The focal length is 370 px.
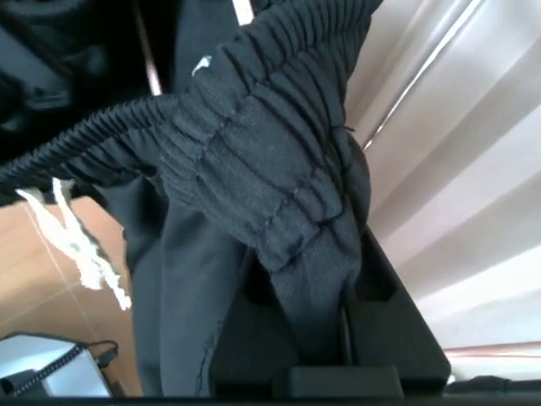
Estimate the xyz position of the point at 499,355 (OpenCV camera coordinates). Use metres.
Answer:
(0.593, 0.395, 0.919)

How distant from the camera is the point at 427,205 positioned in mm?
869

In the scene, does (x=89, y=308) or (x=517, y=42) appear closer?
(x=517, y=42)

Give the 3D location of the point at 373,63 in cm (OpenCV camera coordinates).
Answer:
(22.9, -31.0, 80.2)

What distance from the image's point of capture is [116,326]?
1.068 metres

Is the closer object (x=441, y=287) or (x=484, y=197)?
(x=484, y=197)

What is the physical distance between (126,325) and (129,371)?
0.128 metres

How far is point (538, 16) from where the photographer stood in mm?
523

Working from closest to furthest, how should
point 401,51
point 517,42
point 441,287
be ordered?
point 517,42
point 401,51
point 441,287

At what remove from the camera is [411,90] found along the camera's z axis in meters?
0.758

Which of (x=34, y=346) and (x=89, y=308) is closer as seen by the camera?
(x=34, y=346)

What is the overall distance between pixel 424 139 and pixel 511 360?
1.993ft

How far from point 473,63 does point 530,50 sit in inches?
3.57

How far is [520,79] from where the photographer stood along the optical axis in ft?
1.912

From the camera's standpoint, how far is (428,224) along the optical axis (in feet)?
2.948

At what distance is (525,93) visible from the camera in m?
0.583

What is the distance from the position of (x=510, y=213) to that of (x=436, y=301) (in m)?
0.422

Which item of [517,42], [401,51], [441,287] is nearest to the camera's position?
[517,42]

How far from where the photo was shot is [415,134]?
31.69 inches

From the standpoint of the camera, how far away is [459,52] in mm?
639

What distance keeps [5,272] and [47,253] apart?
118 mm

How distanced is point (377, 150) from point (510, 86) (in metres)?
0.356

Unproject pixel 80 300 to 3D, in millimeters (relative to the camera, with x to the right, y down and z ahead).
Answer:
(-563, 289, 1074)
